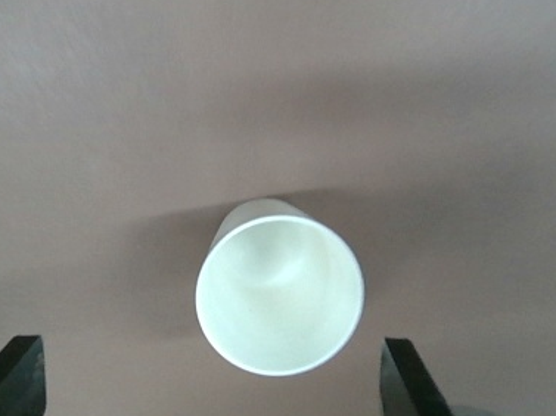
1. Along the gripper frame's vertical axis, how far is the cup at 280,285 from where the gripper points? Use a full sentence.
The TCP, moving up or down in the gripper frame to center on the cup at 280,285, needs to go 30 mm down.
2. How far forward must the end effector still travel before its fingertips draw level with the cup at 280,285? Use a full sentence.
The along-axis distance from the fingertips to the cup at 280,285 works out to 168 mm.
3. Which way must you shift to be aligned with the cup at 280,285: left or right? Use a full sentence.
With respect to the fingers, the cup at 280,285 is located on the right.
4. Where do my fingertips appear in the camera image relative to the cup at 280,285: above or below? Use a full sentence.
In the camera image, the fingertips are below the cup at 280,285.
